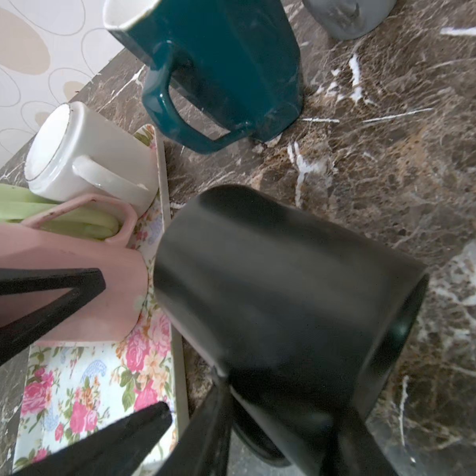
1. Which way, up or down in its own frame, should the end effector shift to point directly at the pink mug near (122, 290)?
Down
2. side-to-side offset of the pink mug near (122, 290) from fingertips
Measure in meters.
Left: 0.122 m
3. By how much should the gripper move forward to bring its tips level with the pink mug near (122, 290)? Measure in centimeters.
10.6 cm
